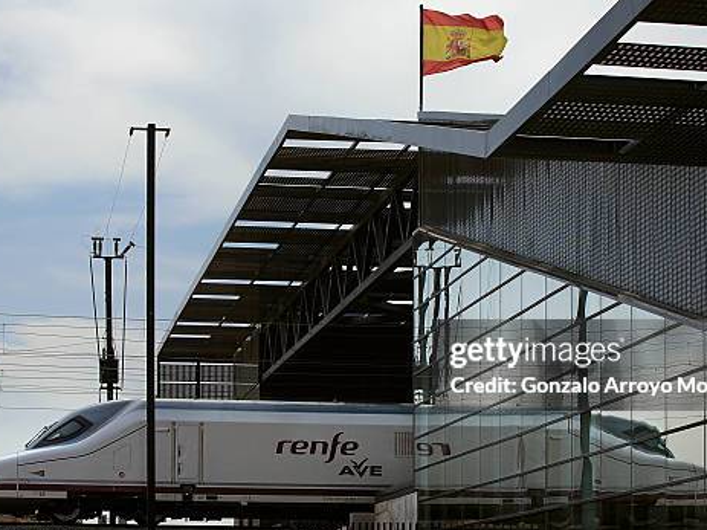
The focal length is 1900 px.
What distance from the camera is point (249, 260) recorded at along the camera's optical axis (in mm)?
49649

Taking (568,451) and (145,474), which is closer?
(568,451)

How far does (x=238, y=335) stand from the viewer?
62619mm

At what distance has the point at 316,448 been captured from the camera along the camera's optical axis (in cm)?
4669

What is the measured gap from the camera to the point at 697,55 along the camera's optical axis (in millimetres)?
20803

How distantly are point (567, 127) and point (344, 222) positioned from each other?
68.4ft

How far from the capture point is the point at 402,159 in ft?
125

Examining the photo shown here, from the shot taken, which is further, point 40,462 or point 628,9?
point 40,462

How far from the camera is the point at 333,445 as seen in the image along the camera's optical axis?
46758 millimetres

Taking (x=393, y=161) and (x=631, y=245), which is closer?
(x=631, y=245)

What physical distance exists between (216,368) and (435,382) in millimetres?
33067

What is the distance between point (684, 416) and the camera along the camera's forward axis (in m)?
23.6

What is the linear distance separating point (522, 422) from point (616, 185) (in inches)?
219

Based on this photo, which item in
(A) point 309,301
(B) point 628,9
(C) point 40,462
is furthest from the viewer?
(A) point 309,301

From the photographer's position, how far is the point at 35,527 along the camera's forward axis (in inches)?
1550

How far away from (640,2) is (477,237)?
13278 mm

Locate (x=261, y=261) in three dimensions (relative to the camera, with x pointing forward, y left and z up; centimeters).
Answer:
(4993, 241, 8)

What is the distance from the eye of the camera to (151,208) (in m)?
45.6

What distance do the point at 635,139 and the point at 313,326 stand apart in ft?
95.3

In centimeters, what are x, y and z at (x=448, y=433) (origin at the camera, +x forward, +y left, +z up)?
(3482, -173, -308)

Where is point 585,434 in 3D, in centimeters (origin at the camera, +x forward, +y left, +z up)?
(2715, -331, -242)

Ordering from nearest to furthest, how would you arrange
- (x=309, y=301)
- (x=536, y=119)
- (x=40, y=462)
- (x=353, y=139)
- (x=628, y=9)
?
(x=628, y=9), (x=536, y=119), (x=353, y=139), (x=40, y=462), (x=309, y=301)

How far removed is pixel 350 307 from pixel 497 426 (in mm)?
16094
